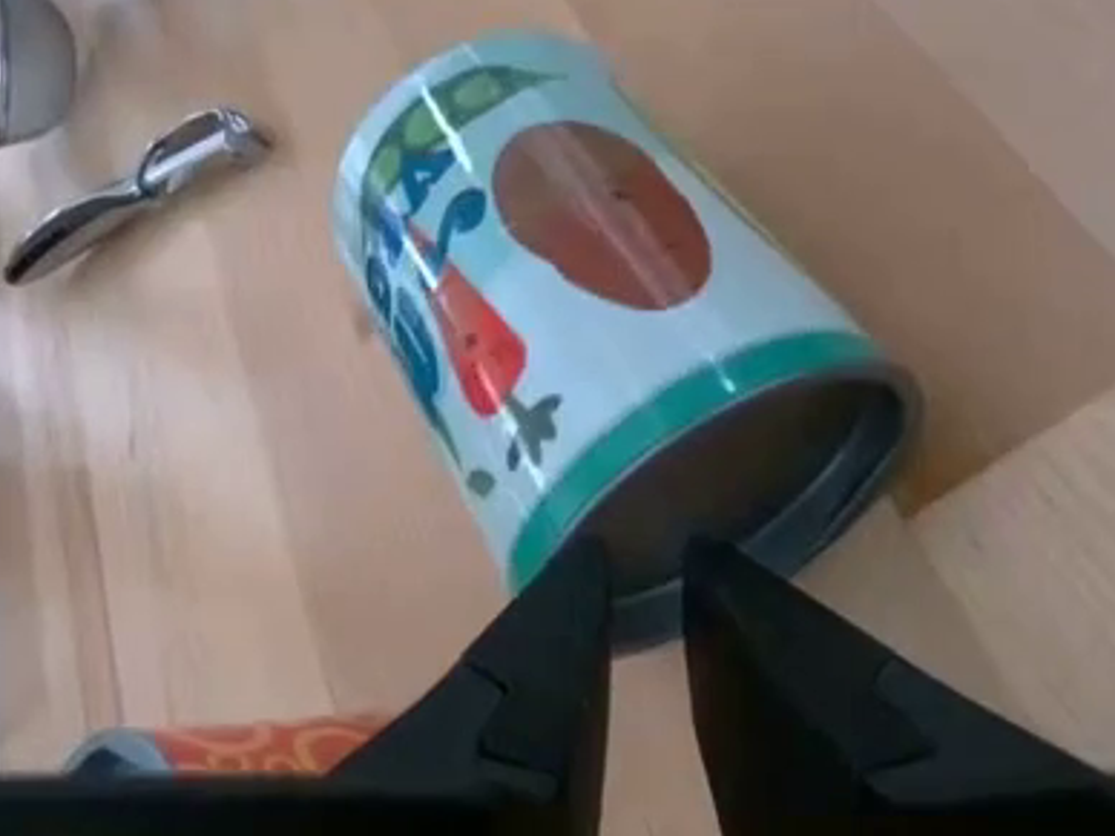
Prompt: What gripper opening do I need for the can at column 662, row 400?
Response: 0.054 metres wide.

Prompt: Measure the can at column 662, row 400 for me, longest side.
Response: I'd guess 0.097 metres.

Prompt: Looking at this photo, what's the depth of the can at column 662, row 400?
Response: Around 0.107 metres.

